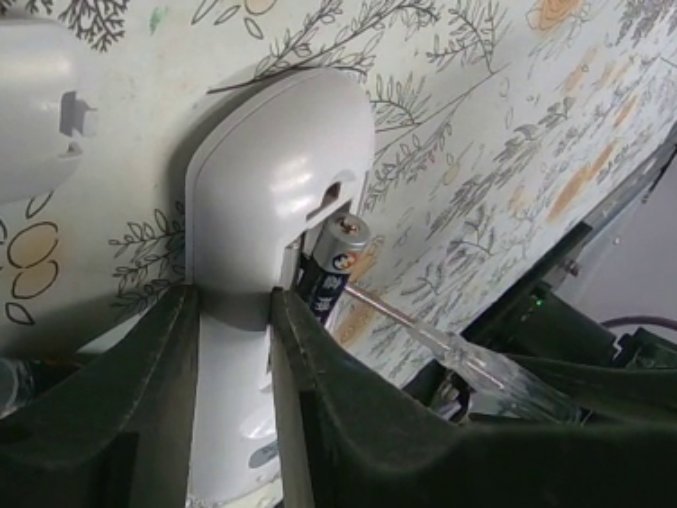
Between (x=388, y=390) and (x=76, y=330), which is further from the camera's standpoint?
(x=76, y=330)

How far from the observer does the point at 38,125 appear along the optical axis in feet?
0.28

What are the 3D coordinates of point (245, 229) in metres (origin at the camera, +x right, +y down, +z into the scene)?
(-0.018, -0.005, 0.133)

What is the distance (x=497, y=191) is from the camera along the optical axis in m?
0.31

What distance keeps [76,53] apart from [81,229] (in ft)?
0.13

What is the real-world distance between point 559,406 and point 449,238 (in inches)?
3.40

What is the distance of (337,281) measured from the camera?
161mm

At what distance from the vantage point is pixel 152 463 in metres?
0.07

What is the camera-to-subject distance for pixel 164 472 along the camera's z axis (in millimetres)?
80

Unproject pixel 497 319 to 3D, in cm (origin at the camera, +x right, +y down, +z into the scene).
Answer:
(10.1, 4.2, 47.5)

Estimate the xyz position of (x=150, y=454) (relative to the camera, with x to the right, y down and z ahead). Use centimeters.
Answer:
(-1.8, 2.0, 6.9)

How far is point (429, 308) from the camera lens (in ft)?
1.11

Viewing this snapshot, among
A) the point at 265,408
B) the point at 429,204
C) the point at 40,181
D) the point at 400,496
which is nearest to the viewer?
the point at 400,496

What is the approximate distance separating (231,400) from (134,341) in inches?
2.83

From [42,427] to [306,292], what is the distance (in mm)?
92

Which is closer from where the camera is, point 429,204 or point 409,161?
point 409,161

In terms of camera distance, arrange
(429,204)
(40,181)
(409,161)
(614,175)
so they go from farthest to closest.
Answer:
1. (614,175)
2. (429,204)
3. (409,161)
4. (40,181)

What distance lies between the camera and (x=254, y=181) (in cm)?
12.8

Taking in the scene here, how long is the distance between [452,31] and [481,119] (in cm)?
6.1

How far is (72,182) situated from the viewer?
10.9cm

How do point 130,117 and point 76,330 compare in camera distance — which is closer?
point 130,117

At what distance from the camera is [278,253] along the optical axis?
141mm
